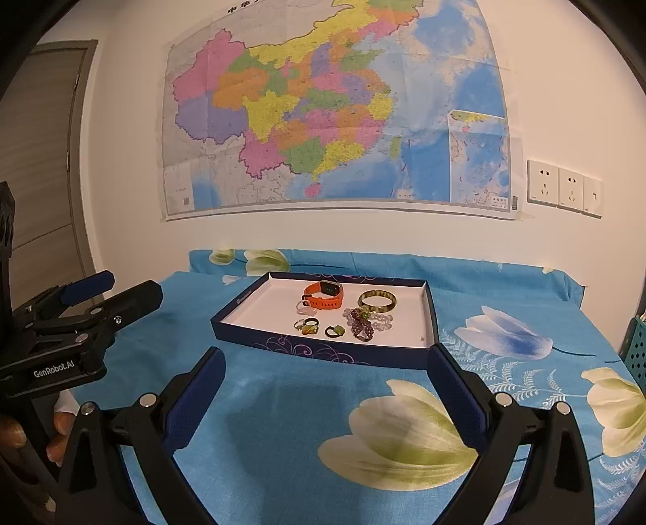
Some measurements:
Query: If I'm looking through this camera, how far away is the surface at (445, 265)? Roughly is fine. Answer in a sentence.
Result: The surface at (445, 265) appears at a camera distance of 45 cm.
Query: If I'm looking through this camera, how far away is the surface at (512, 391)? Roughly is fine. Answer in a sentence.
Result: The surface at (512, 391) appears at a camera distance of 19 cm.
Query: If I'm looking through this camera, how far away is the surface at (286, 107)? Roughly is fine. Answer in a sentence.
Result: The surface at (286, 107) appears at a camera distance of 43 cm.
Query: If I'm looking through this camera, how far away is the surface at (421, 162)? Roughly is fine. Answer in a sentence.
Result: The surface at (421, 162) appears at a camera distance of 41 cm.
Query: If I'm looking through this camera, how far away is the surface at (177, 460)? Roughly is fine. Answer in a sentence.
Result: The surface at (177, 460) appears at a camera distance of 15 cm.
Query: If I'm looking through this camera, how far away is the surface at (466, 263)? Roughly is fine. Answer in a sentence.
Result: The surface at (466, 263) appears at a camera distance of 44 cm.
